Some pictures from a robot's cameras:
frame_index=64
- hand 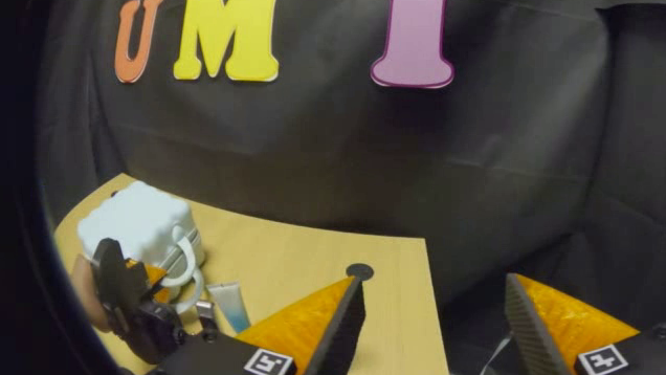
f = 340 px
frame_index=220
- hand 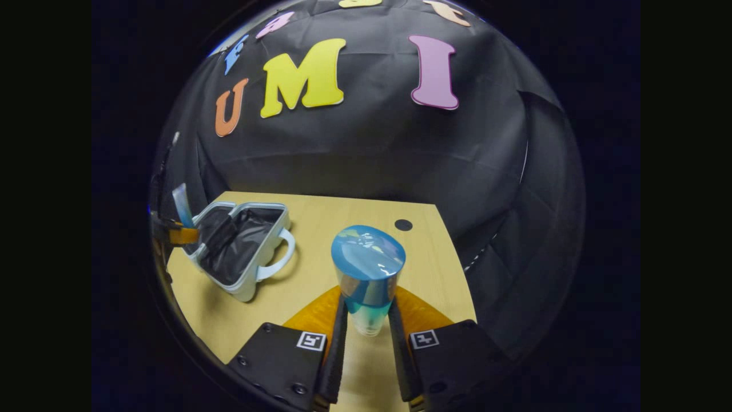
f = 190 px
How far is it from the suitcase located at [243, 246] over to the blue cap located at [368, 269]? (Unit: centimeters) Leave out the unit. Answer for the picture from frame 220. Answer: 52.1
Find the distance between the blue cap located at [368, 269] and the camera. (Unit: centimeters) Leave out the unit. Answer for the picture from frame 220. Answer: 8.2
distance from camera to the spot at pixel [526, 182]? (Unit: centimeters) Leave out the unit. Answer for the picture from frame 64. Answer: 69.1
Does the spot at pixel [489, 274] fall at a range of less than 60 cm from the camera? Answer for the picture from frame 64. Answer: no
